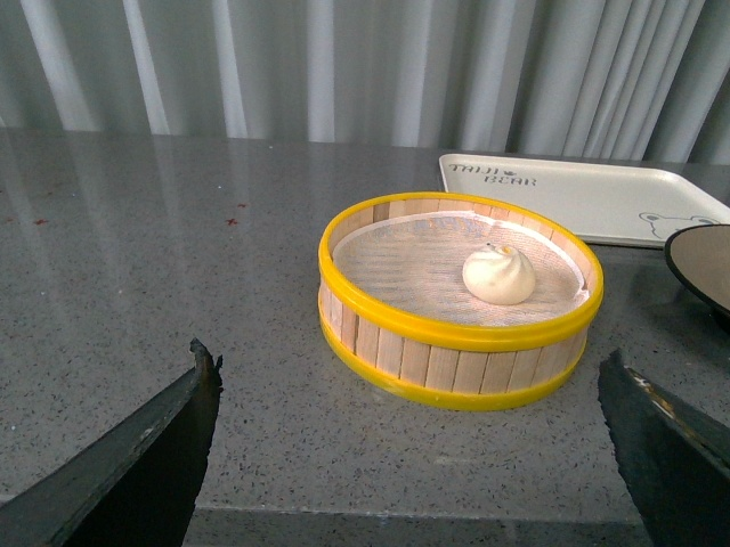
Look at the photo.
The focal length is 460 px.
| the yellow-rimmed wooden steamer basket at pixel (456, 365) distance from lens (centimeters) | 27.9 |
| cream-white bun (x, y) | (499, 275) |
